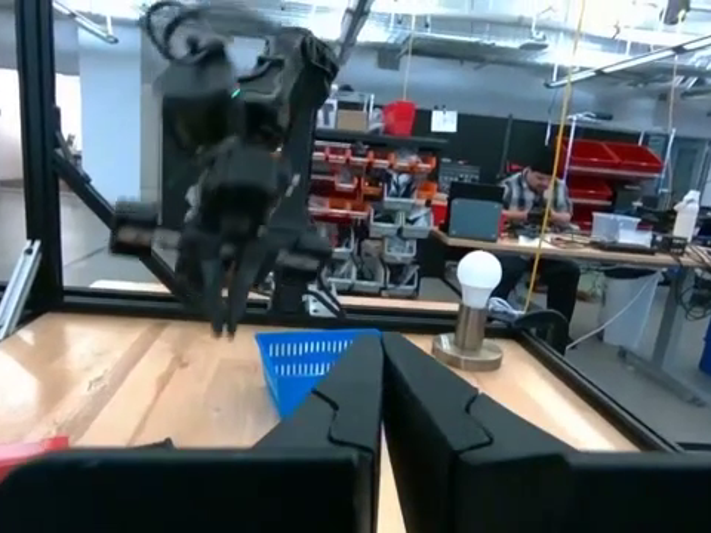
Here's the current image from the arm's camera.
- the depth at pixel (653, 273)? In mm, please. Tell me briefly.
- Roughly 2821mm from the viewpoint.
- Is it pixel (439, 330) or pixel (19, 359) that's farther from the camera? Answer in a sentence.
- Pixel (439, 330) is farther.
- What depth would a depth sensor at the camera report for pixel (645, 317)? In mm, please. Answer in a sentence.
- It's about 2855mm away.
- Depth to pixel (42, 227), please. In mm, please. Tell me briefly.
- Looks like 658mm.
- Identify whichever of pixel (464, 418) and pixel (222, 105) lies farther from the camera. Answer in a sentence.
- Pixel (222, 105), it's more distant.
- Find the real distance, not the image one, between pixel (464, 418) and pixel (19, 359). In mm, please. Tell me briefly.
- About 624mm apart.
